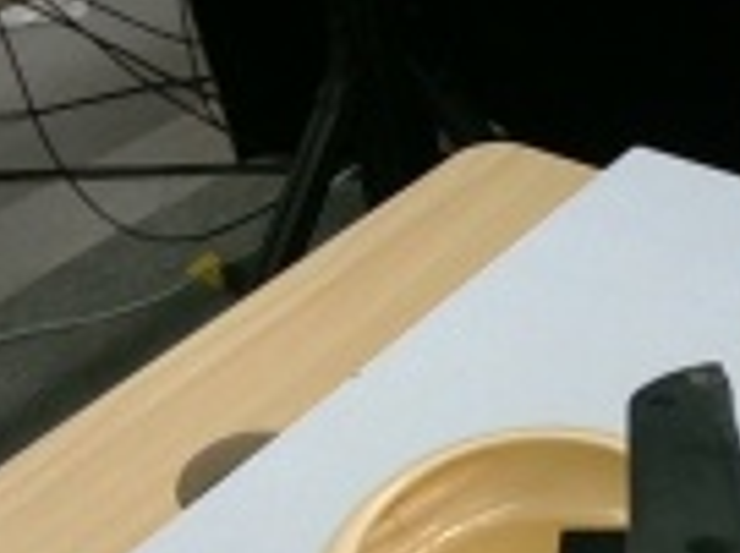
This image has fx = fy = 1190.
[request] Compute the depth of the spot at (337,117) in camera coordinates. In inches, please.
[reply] Roughly 59.0 inches.
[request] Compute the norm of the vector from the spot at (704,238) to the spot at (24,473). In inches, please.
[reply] Roughly 11.2 inches.
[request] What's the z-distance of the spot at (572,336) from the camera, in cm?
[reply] Roughly 46.3 centimetres.
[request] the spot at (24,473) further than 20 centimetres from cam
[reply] Yep.
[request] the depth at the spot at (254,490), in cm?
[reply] Roughly 42.6 centimetres.
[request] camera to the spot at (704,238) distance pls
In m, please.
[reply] Roughly 0.500 metres.
